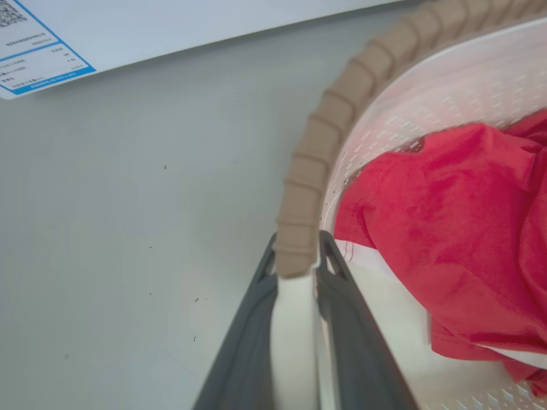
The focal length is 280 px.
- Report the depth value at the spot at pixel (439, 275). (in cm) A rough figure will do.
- About 17 centimetres.
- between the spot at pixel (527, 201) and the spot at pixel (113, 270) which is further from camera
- The spot at pixel (113, 270).
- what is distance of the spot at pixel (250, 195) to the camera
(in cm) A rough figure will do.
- About 21 centimetres.
